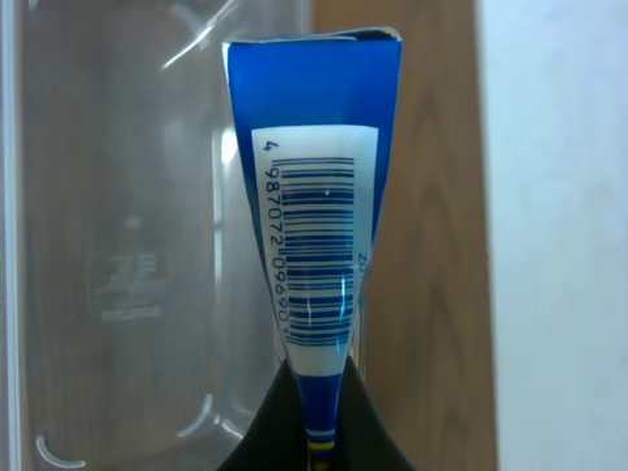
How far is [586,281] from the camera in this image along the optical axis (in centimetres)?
40.5

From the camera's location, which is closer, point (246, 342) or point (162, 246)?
point (162, 246)

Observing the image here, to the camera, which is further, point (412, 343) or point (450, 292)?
point (450, 292)

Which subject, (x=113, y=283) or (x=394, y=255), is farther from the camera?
(x=394, y=255)

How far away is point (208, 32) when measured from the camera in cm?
28.6

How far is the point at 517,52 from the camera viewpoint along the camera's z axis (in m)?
0.445

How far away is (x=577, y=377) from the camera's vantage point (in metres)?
0.416

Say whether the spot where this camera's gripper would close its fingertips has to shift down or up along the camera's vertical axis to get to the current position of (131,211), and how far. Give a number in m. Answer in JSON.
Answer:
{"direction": "up", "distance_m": 0.049}

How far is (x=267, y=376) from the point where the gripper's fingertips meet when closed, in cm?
23.2

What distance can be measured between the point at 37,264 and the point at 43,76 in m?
0.103

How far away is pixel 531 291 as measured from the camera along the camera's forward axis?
0.449 metres

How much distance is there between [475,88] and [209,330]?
0.388 metres

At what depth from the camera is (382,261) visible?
1.269 ft

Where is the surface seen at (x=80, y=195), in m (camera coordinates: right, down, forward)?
(-0.133, -0.023, 0.242)

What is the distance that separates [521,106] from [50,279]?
17.82 inches

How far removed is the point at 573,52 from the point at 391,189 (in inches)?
8.77

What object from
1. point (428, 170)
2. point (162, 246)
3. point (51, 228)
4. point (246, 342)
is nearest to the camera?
point (51, 228)

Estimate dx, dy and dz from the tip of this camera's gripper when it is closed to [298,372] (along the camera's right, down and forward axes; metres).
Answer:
(-0.003, -0.011, -0.023)

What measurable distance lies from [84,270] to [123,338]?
0.154 feet

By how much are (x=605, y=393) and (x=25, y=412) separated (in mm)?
468

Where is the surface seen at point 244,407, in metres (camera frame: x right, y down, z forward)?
(-0.050, 0.123, 0.303)

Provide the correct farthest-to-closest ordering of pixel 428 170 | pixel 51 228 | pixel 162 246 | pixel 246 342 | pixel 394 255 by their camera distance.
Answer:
pixel 428 170 > pixel 394 255 > pixel 246 342 > pixel 162 246 > pixel 51 228

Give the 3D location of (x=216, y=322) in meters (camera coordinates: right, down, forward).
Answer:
(-0.066, 0.059, 0.291)

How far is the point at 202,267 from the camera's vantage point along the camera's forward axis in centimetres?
28.5

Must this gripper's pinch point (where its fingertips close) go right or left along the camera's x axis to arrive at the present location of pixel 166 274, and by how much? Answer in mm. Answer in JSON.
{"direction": "left", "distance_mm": 94}

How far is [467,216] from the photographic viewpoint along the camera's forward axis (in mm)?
463

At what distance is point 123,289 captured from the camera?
25.6 centimetres
